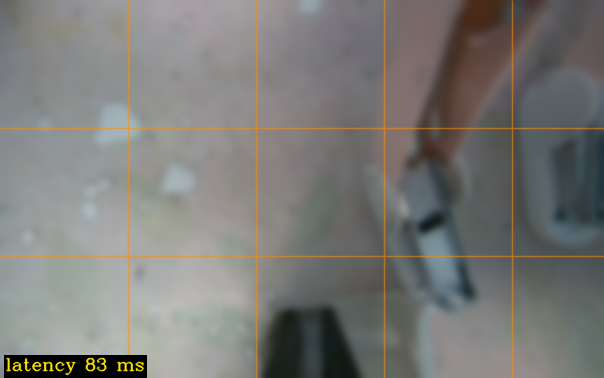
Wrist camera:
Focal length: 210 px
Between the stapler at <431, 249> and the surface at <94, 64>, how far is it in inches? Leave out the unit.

6.2

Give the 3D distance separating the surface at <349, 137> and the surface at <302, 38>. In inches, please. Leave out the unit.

1.8

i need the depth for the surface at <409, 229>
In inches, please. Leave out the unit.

3.2

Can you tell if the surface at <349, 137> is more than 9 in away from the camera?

No.

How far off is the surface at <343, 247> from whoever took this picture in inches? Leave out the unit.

3.8

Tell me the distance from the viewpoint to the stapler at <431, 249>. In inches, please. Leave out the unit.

3.2

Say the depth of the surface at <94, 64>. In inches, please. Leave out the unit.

3.7

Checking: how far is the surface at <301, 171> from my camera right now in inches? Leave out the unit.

3.8

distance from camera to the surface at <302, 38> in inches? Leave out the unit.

3.7

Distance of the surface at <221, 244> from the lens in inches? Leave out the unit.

3.8

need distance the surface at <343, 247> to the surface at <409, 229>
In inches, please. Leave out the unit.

1.2

